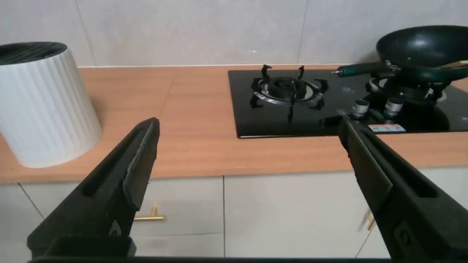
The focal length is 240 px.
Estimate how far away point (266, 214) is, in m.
0.548
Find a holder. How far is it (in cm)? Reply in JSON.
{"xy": [44, 102], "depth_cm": 38.9}
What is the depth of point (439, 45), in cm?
75.9
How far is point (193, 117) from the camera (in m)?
0.600
